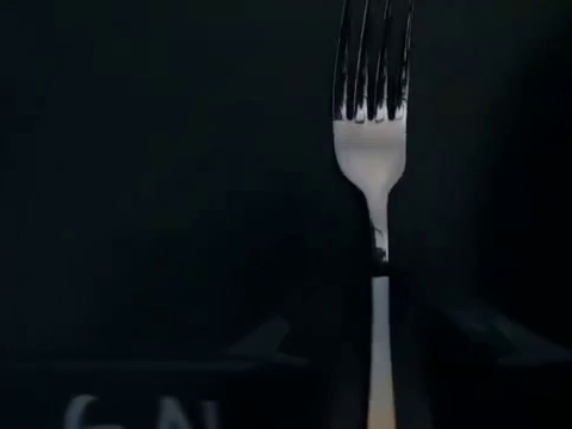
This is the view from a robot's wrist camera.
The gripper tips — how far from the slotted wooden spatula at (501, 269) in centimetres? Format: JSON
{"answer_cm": null}
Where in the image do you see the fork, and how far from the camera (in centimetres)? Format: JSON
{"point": [370, 142], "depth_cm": 9.9}
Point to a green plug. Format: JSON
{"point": null}
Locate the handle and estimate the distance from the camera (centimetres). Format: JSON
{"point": [381, 334], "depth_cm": 10.2}
